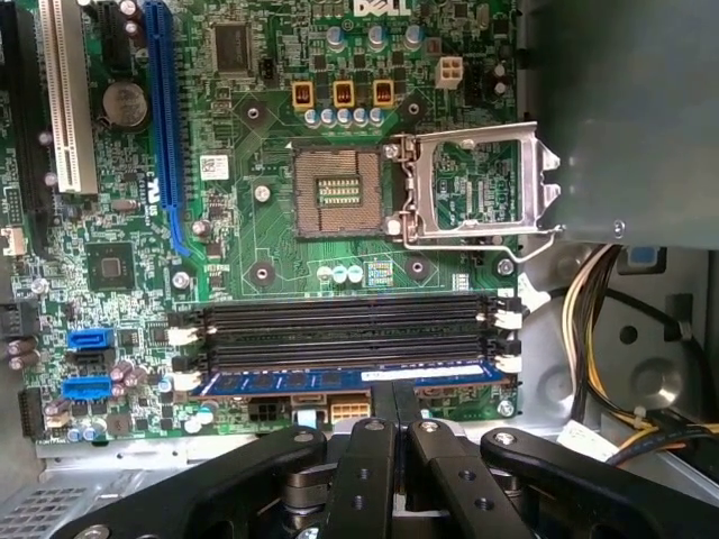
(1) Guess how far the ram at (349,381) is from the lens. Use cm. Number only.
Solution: 19.6
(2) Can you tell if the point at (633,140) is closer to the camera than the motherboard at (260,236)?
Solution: yes
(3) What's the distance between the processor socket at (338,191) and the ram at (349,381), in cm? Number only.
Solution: 8.8
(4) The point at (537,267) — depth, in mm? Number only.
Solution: 229
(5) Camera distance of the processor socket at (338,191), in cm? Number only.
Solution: 21.1
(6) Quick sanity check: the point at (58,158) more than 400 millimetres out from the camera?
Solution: no
